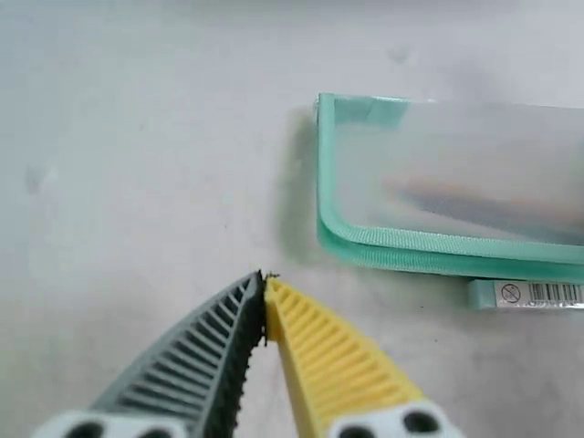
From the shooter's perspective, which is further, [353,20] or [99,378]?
[353,20]

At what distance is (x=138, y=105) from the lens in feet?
1.01

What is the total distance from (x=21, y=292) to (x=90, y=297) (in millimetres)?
38

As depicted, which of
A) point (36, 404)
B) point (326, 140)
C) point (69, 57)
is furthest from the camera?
point (69, 57)

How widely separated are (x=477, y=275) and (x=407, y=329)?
47 mm

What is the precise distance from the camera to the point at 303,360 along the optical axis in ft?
0.32

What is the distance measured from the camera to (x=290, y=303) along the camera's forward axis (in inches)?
4.76

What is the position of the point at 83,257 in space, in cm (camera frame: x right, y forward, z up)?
(-12.2, 24.3, -2.2)

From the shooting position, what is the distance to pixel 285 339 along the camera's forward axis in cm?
10.8

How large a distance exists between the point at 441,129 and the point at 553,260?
12.4cm

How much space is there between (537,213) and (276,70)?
0.696 ft

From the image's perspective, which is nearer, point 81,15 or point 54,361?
point 54,361

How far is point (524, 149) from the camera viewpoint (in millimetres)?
285

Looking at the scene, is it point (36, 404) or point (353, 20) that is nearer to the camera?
point (36, 404)

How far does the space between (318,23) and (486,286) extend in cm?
26.1

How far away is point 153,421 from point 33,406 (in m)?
0.17

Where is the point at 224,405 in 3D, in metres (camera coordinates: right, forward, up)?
(-0.014, 0.089, -0.040)

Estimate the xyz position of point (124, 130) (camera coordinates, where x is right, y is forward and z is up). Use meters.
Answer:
(-0.119, 0.296, 0.064)

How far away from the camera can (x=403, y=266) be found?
0.21 metres

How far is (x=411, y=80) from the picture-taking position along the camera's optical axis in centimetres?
32.1

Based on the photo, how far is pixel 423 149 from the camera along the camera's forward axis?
28.4 centimetres

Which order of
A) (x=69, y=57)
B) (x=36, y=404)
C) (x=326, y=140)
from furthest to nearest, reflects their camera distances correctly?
(x=69, y=57) > (x=326, y=140) > (x=36, y=404)

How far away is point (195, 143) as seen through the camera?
0.951 ft
